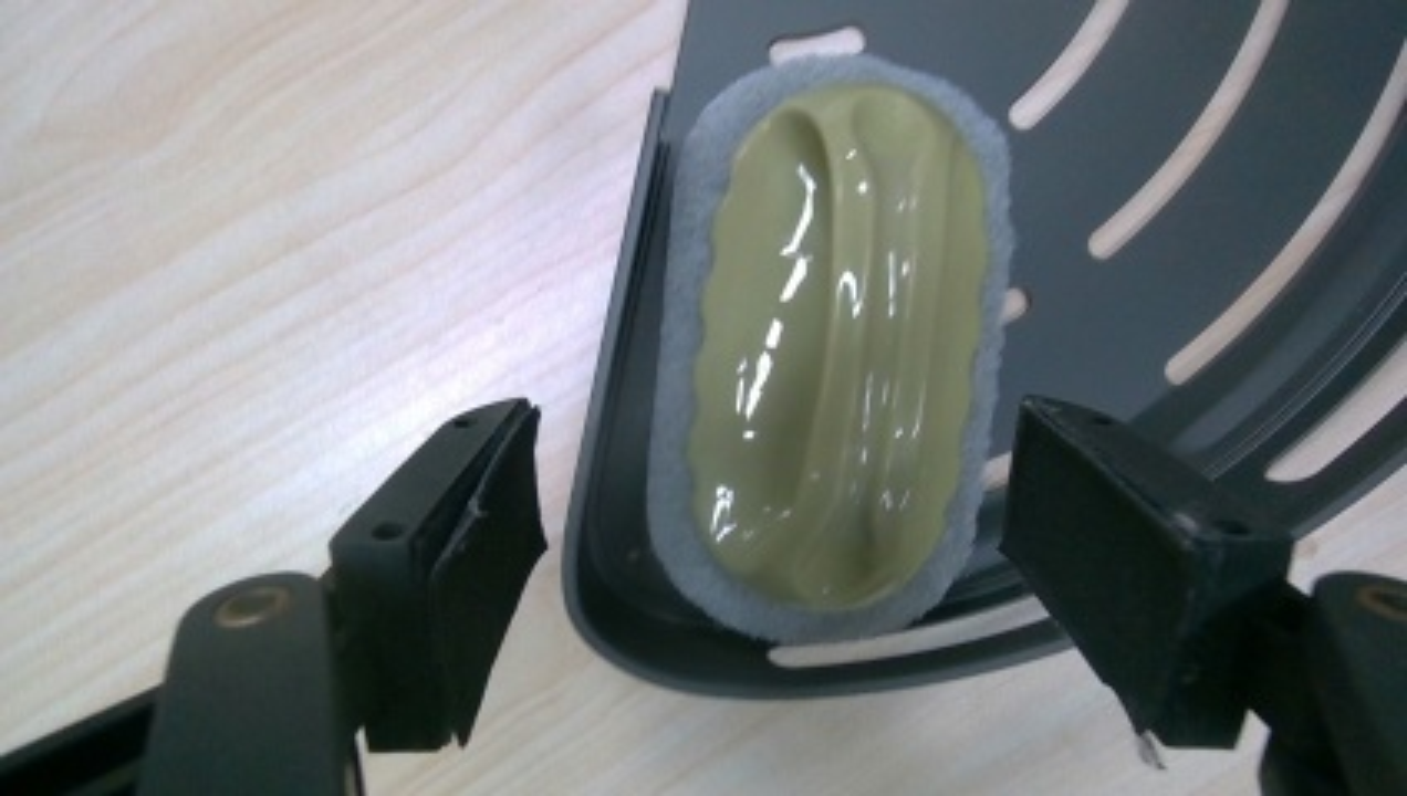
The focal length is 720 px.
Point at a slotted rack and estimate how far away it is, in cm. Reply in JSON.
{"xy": [1119, 306], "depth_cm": 19.3}
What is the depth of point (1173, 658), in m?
0.070
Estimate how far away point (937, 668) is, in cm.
15.8
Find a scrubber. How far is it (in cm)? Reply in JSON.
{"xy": [837, 210], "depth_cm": 14.4}
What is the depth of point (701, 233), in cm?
16.3
